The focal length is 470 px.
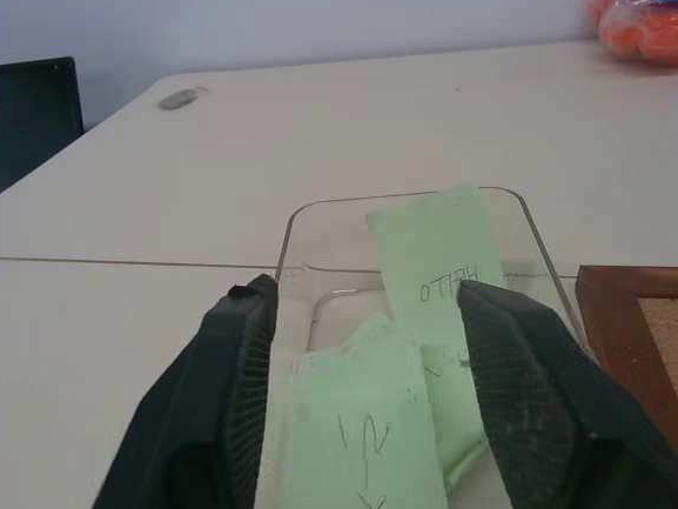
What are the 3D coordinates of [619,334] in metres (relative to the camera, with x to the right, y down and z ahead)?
(0.114, 0.033, 0.189)

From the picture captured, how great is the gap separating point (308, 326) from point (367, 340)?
1.58 inches

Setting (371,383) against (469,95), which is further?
(469,95)

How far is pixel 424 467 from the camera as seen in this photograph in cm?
15.5

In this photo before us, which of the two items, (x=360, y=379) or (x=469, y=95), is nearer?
(x=360, y=379)

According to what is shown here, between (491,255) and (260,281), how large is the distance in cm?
13.4

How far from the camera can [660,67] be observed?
440mm

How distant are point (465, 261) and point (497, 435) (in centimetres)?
13.1

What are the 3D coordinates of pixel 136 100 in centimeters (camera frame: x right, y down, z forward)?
(-27.2, -20.8, 61.7)

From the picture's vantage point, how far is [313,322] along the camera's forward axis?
236 millimetres

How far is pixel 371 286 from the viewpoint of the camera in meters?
0.251

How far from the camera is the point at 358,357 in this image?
0.642 ft

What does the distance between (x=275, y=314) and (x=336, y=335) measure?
13.3cm

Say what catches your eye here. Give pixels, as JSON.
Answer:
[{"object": "clear box", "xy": [536, 247]}]

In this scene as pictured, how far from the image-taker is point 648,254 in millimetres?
242

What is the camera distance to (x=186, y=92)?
58.9cm

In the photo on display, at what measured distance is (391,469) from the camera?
156mm

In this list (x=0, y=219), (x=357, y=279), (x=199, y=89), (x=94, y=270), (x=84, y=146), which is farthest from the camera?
(x=199, y=89)
